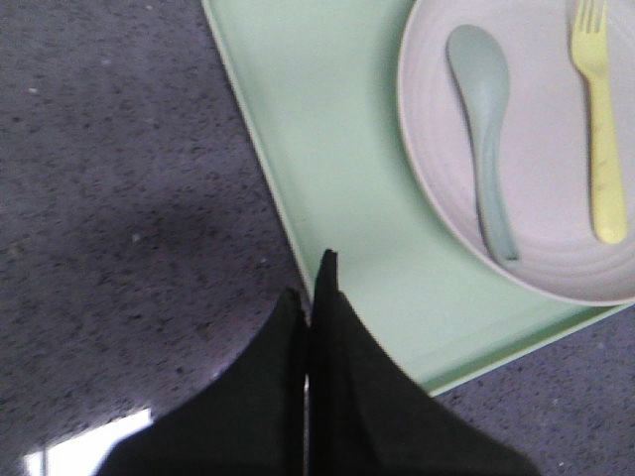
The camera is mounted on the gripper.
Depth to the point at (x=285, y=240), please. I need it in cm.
26cm

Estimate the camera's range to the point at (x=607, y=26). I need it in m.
0.32m

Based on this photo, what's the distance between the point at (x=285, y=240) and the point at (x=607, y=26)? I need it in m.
0.26m

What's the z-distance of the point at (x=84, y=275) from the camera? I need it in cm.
23cm

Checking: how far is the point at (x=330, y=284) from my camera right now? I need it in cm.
12cm

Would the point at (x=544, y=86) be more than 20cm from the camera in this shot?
Yep

